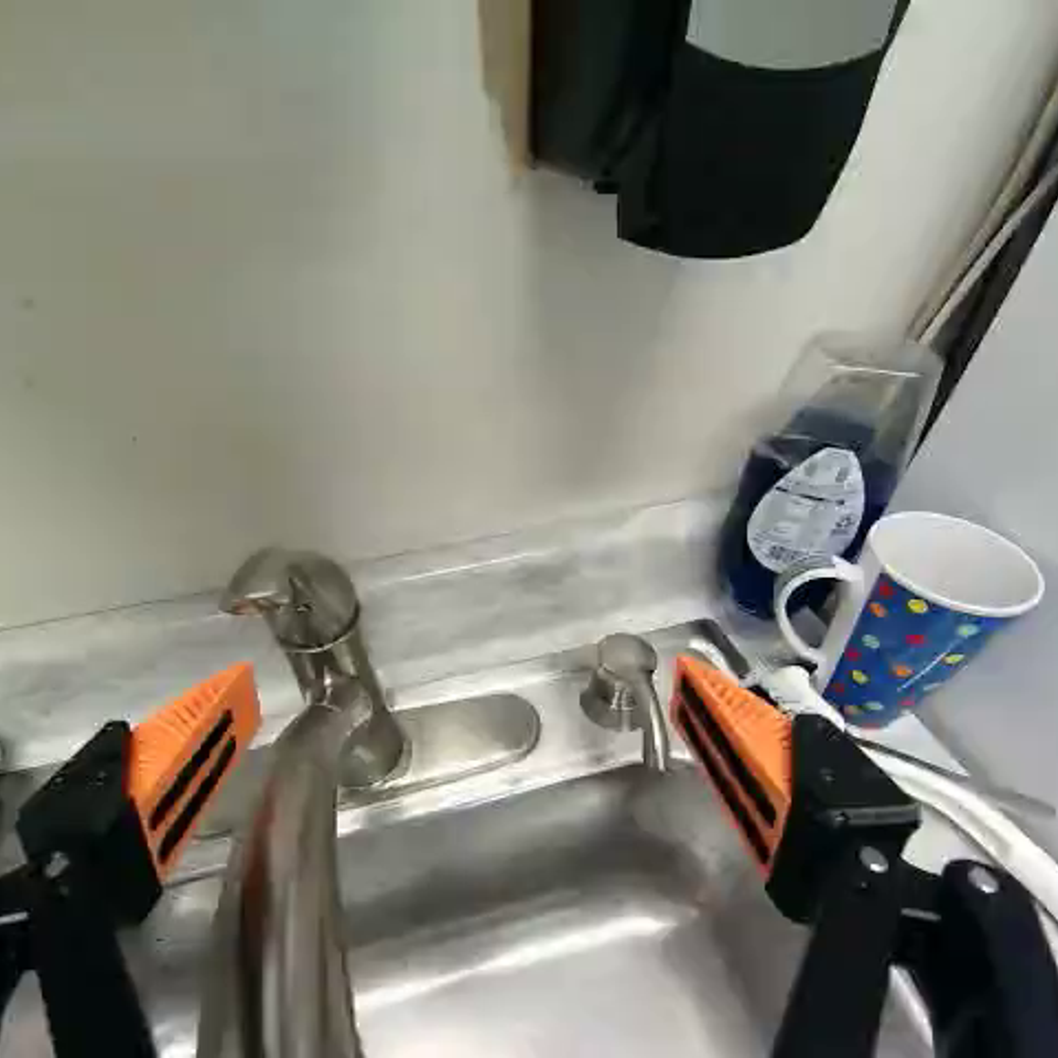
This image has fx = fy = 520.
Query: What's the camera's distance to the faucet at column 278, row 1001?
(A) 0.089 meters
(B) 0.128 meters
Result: (B) 0.128 meters
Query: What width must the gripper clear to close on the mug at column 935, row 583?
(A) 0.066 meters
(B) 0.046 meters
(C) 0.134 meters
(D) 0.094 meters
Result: (D) 0.094 meters
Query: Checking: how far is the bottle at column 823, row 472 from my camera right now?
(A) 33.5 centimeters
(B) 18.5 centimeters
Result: (A) 33.5 centimeters
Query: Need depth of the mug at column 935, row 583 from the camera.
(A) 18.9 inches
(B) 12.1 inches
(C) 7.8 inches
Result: (B) 12.1 inches
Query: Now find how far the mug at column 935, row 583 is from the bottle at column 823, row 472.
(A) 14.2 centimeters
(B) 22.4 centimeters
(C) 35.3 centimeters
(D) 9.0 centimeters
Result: (D) 9.0 centimeters
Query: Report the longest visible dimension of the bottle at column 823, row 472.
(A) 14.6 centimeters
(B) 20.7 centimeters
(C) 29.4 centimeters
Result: (B) 20.7 centimeters
